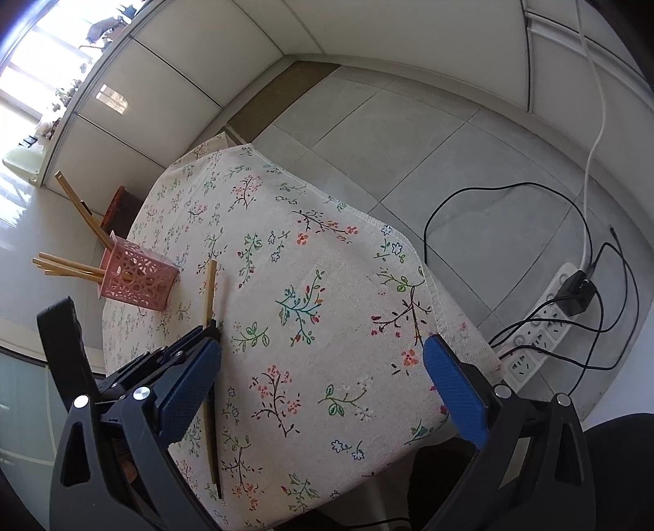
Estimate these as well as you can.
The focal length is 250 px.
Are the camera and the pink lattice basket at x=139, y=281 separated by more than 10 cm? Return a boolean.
True
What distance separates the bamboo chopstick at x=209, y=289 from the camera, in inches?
9.2
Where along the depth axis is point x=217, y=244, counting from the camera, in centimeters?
26.0
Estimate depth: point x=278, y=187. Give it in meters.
0.252
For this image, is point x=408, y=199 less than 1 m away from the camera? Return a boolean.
True
